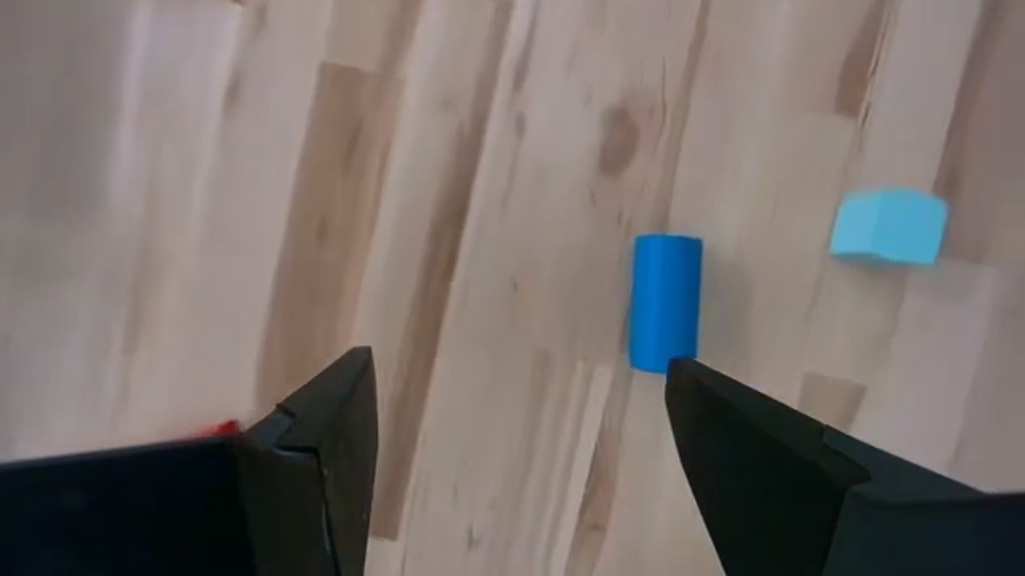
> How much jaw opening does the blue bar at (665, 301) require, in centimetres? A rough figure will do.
About 3 cm
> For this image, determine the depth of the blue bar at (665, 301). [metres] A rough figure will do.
About 0.23 m
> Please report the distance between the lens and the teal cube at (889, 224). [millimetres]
About 233 mm
